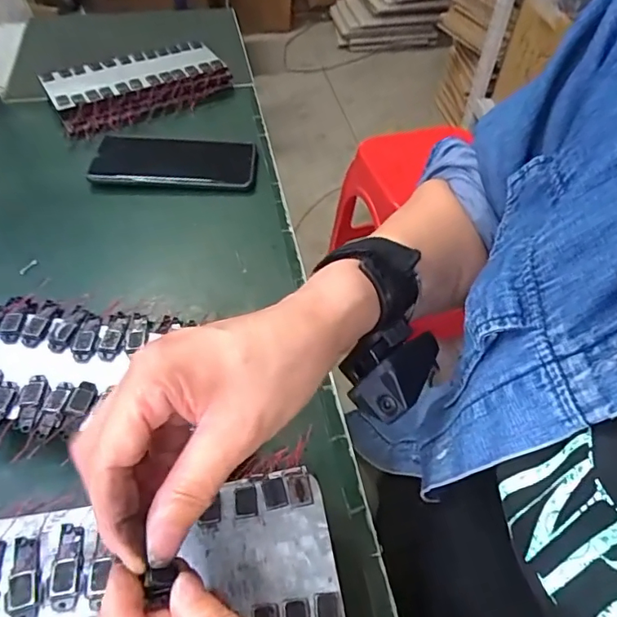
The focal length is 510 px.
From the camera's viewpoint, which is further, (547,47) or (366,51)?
(366,51)

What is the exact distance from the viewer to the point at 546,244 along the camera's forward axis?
0.209m

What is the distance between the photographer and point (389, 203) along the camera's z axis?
118.4 cm

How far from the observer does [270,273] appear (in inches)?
17.70

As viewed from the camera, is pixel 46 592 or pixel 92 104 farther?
pixel 92 104

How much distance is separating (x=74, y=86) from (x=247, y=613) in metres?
0.552

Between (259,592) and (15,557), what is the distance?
12.7 centimetres

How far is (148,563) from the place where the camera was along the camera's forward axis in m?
0.201

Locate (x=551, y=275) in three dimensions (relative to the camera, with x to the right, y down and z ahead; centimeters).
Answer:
(9.7, -1.3, 20.5)

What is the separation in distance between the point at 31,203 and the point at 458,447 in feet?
1.551

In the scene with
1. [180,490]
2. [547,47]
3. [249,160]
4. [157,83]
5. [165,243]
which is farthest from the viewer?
[547,47]

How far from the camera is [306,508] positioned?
286mm

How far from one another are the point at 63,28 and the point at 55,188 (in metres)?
0.334

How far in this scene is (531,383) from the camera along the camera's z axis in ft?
0.691

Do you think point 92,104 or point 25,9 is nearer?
point 92,104

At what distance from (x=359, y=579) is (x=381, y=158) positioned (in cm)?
98.0

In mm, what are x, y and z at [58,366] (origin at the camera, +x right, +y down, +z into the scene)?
(-171, 39, 352)

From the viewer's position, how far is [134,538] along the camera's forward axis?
0.200 metres

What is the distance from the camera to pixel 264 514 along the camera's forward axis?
284 mm

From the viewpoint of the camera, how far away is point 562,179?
0.237 meters

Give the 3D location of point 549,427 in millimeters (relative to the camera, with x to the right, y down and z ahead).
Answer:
(95, 47, 203)

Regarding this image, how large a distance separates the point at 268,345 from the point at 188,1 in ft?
8.661

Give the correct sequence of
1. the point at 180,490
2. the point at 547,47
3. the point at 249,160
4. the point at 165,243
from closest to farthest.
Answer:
the point at 180,490 < the point at 165,243 < the point at 249,160 < the point at 547,47
